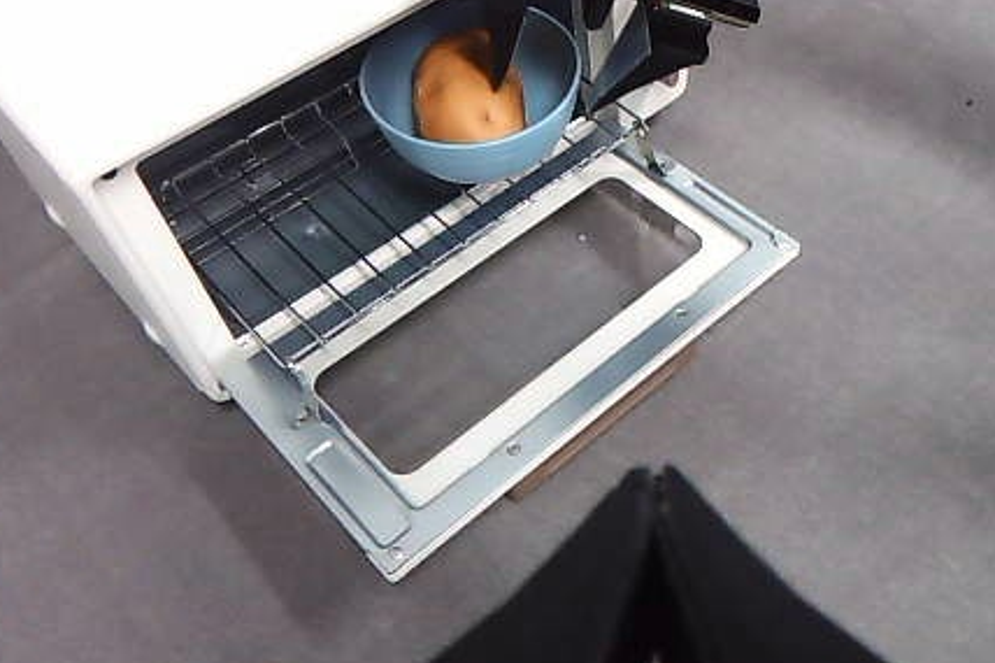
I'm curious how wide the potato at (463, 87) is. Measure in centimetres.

Best guess: 6 cm.

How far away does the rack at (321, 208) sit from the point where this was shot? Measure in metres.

Approximately 0.65 m.

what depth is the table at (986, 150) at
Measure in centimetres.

71 cm.

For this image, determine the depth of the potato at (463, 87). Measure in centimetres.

Looks like 59 cm.

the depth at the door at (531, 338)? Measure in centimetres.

Roughly 63 cm.

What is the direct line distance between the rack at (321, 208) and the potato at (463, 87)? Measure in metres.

0.13 m

